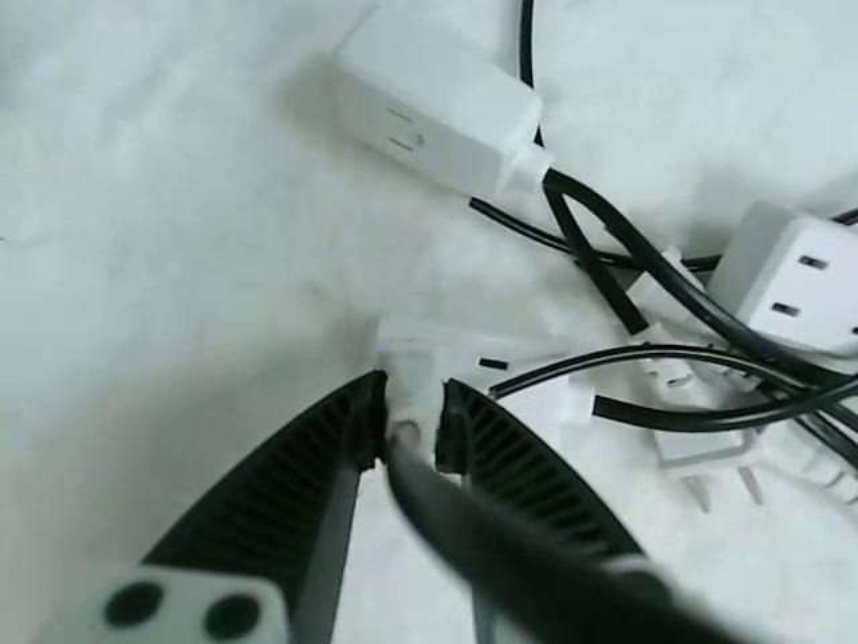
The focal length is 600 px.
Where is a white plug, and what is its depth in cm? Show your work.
Pixel: (418, 97)
Edge pixels: (338, 48), (548, 167)
Size in the image = √((548 − 338)² + (167 − 48)²) = 241 px
True size ≈ 5.5 cm
Distance from the camera = focal length × true size / size in the image = 600 × 5.5 / 241 = 13.7 cm
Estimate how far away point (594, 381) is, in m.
0.161
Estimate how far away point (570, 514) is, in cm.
9.1
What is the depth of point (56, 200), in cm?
16.2
